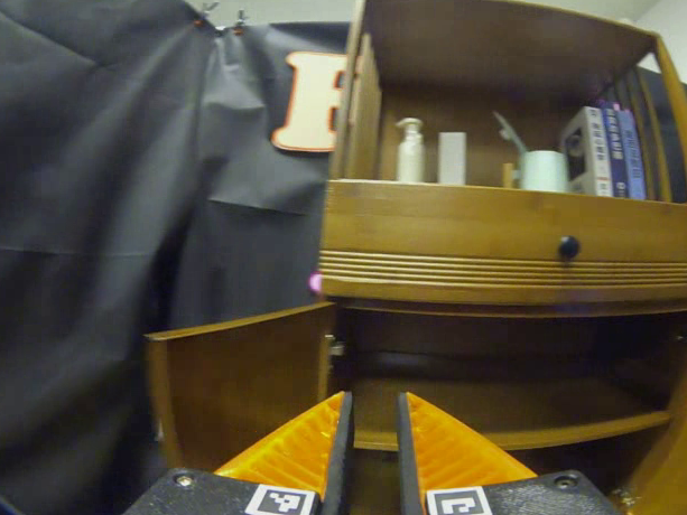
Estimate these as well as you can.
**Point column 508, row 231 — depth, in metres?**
0.316 metres

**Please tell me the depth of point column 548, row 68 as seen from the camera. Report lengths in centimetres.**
50.6 centimetres

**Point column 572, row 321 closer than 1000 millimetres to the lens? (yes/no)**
yes

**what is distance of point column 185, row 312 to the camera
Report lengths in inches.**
29.1 inches

